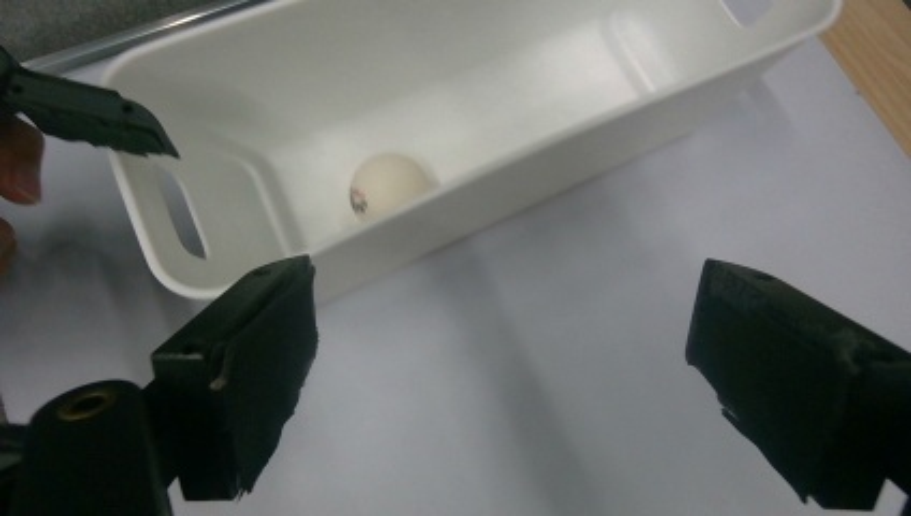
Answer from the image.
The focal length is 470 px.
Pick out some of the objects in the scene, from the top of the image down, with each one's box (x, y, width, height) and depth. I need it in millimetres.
1. white plastic bin: [105, 0, 735, 301], 226 mm
2. white ball: [350, 153, 86, 68], 256 mm

